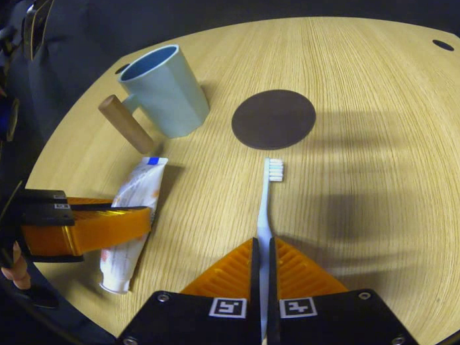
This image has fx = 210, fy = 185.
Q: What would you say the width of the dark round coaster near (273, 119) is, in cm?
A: About 9.3 cm.
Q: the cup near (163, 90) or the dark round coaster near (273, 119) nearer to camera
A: The cup.
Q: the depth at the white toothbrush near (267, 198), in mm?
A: About 169 mm.
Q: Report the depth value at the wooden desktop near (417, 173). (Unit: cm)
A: About 15.6 cm.
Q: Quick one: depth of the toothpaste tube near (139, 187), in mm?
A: About 163 mm.
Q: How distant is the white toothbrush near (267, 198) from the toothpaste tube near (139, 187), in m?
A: About 0.112 m.
